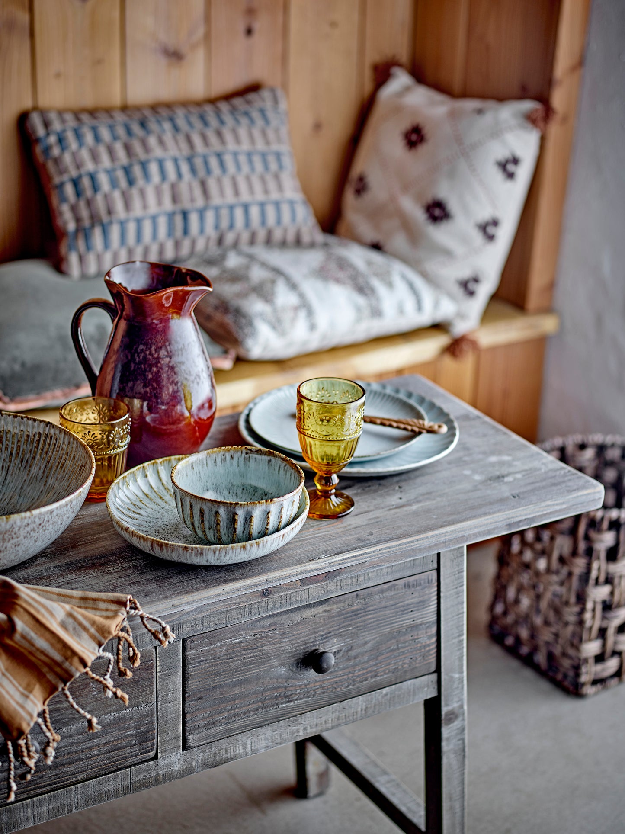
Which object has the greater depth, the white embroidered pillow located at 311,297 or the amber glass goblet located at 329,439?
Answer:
The white embroidered pillow.
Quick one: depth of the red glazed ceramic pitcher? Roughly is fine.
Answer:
About 6 feet.
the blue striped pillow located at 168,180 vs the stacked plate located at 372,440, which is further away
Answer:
The blue striped pillow.
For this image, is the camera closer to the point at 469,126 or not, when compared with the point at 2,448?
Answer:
No.
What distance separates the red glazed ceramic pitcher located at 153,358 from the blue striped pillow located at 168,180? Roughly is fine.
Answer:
About 3 feet.
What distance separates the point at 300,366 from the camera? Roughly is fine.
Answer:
About 8 feet.
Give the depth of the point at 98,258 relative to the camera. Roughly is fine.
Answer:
About 8 feet.
